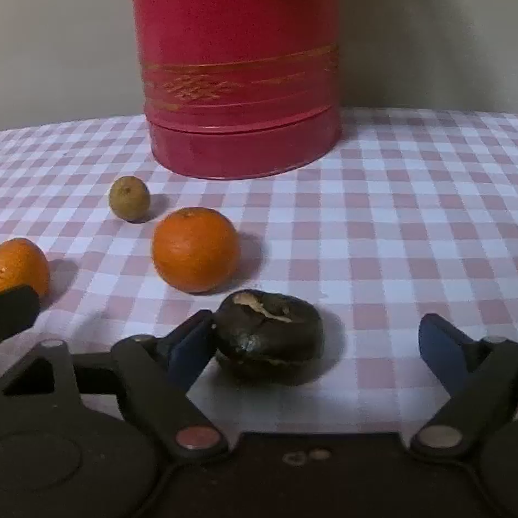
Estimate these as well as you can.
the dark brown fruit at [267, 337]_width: 3.5cm.
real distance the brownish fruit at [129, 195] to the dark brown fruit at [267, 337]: 14.5cm.
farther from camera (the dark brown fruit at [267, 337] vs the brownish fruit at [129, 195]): The brownish fruit.
